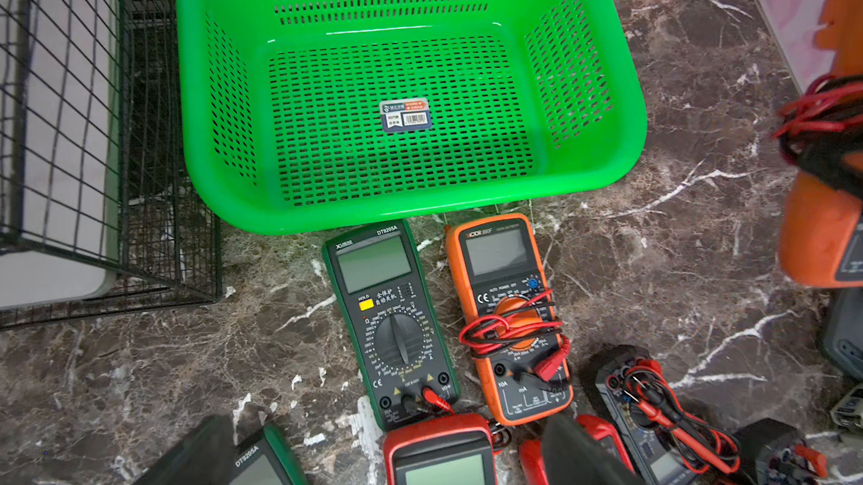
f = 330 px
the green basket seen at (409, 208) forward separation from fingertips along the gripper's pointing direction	0.169 metres.
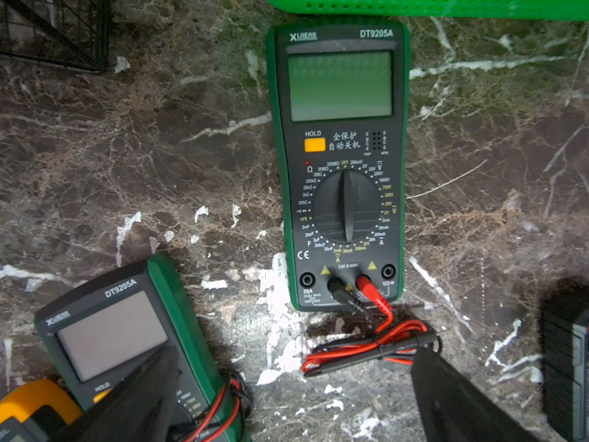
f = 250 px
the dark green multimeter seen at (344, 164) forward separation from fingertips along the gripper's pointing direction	0.089 metres.
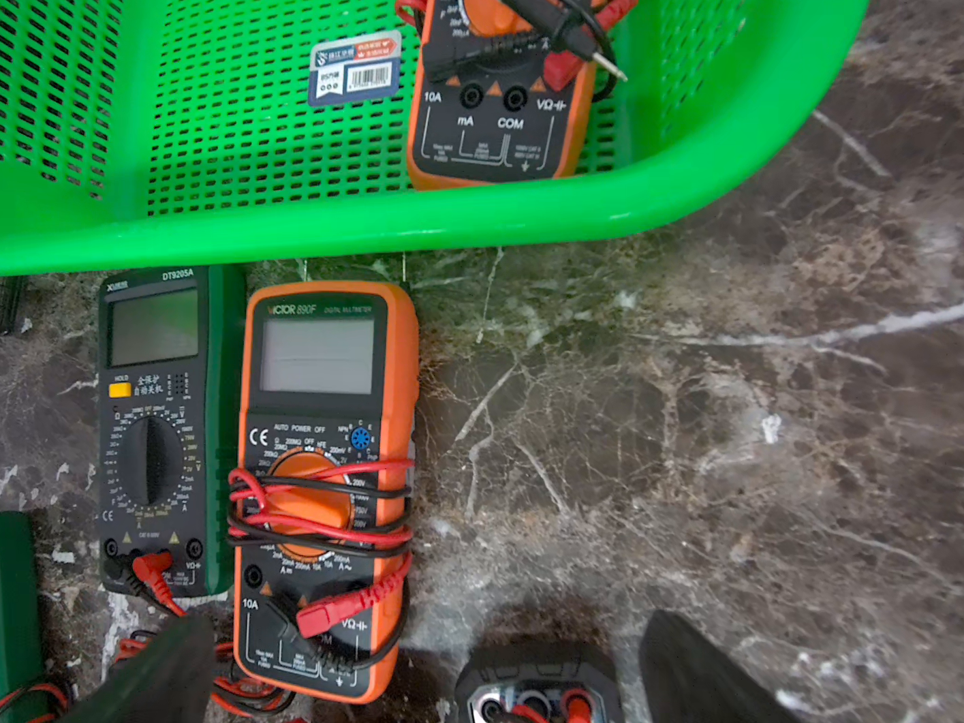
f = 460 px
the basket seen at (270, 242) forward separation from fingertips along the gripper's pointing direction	0.092 metres.
